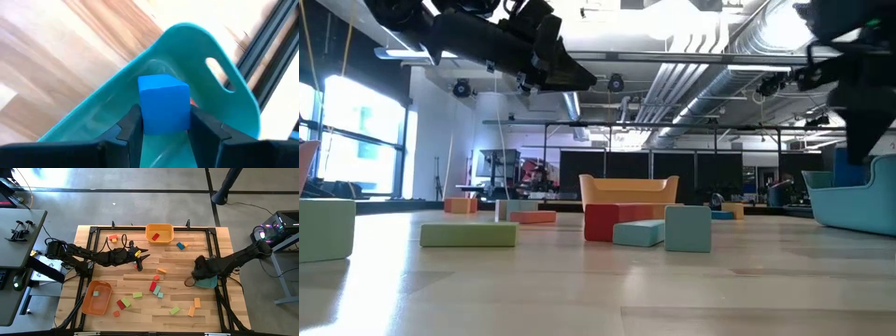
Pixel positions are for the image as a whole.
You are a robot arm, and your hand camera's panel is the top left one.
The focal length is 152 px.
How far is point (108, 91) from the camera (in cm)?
17.7
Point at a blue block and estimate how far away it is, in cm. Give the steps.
Pixel: (163, 105)
Edge pixels: (141, 106), (189, 101)
Apparent size = √((189 − 141)² + (106 − 101)²) = 48 px
True size ≈ 2.9 cm
Depth = focal length × true size / apparent size = 152 × 2.9 / 48 = 9.2 cm
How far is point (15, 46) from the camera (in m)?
0.153
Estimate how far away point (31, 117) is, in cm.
15.9
